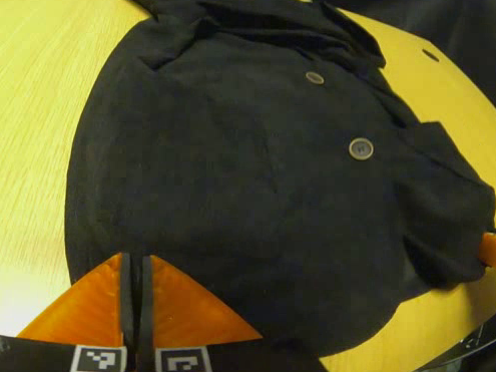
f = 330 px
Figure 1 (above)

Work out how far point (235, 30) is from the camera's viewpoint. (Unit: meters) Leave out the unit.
0.295
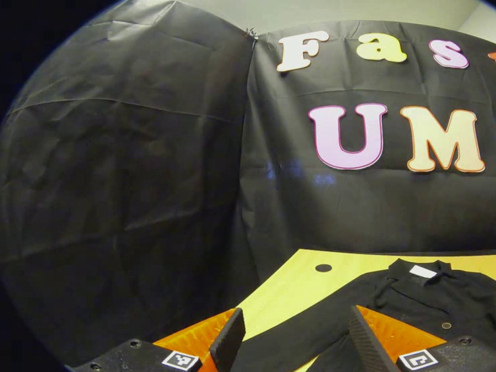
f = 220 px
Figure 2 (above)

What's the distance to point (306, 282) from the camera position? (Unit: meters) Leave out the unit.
0.478
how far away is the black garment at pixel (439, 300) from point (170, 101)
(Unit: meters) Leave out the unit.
0.994
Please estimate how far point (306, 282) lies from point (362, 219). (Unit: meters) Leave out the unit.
0.376
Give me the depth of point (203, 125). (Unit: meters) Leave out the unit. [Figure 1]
0.216
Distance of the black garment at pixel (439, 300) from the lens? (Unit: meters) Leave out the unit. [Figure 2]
0.253
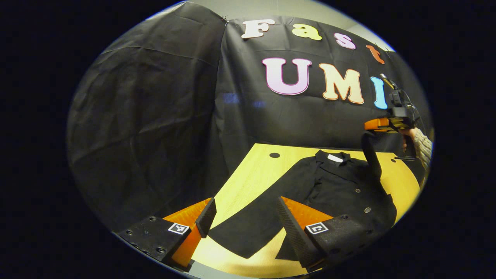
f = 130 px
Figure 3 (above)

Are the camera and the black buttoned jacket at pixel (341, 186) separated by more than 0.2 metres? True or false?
true
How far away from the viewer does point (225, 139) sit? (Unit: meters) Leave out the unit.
0.873
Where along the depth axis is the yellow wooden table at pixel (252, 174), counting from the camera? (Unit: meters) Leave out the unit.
0.418
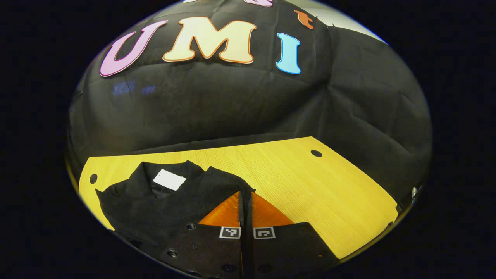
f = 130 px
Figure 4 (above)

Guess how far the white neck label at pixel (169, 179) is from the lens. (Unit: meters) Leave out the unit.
0.233
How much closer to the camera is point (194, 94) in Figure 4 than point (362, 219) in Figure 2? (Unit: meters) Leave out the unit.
0.320
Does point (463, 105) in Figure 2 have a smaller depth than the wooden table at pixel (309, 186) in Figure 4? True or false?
false
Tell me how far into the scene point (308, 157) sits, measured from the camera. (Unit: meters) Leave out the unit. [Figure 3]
0.514
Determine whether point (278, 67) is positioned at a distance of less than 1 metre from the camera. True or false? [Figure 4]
true
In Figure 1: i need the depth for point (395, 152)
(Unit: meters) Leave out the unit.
0.265
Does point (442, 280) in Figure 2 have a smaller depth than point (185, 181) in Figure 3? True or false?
true
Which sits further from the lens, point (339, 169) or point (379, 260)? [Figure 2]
point (339, 169)
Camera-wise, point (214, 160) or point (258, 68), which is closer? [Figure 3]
point (258, 68)
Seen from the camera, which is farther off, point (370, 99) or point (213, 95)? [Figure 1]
point (370, 99)
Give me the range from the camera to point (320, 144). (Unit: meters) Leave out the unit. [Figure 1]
0.243
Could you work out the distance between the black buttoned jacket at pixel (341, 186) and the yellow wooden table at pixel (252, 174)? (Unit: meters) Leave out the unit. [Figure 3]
0.331
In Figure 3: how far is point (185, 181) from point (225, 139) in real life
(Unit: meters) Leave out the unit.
0.445
